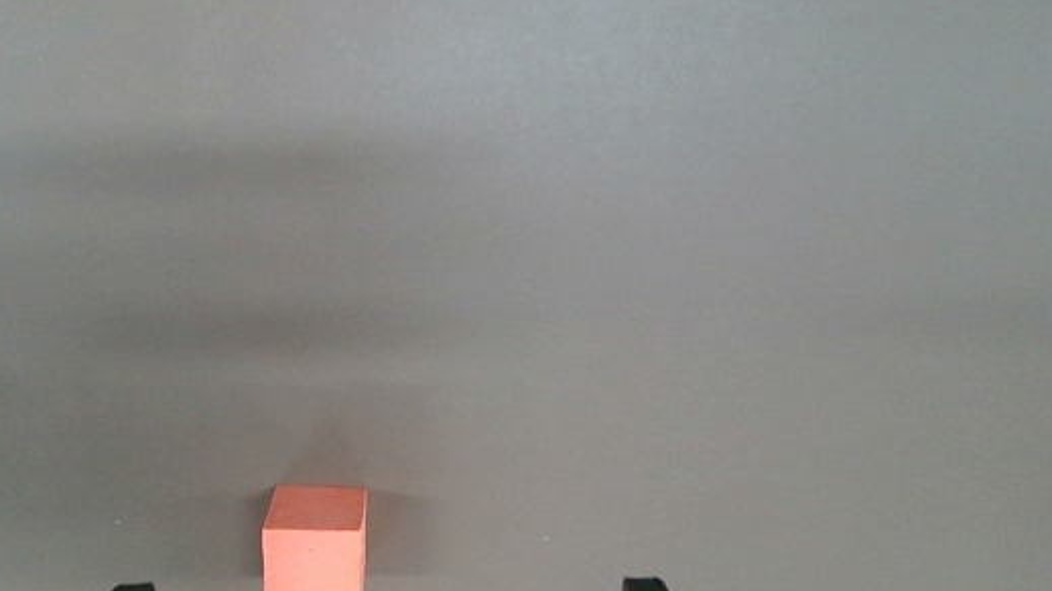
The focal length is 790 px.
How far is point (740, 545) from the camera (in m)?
0.565
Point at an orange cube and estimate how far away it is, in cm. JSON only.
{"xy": [313, 529], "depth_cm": 48.9}
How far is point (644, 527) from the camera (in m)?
0.558
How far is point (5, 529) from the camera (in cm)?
54.0
